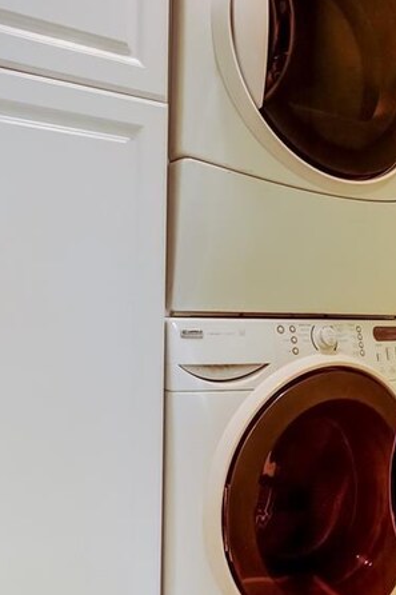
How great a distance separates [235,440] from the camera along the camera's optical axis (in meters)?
1.11

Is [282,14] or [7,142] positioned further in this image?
[282,14]

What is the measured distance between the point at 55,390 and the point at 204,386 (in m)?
0.28

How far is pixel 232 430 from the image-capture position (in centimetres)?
112

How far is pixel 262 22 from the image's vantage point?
3.77ft

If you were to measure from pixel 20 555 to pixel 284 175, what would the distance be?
2.77 feet

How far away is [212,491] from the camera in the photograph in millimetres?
1101

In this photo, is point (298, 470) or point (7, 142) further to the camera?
point (298, 470)

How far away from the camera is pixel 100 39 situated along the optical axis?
106 centimetres

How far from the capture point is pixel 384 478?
4.25 feet

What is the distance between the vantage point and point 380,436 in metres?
1.30

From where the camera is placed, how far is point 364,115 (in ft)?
4.29

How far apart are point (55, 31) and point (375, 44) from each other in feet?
2.31

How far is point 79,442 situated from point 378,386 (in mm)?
648

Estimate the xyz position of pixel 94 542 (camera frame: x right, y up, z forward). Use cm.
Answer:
(-18, -43, 104)

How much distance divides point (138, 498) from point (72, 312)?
1.18 feet

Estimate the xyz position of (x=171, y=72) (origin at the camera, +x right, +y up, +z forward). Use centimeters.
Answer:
(-5, 43, 117)

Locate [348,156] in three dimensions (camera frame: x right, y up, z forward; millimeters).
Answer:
(322, 300, 1283)

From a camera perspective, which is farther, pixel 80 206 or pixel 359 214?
pixel 359 214

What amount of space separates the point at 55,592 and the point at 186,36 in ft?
3.37

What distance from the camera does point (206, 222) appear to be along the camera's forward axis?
1143 millimetres
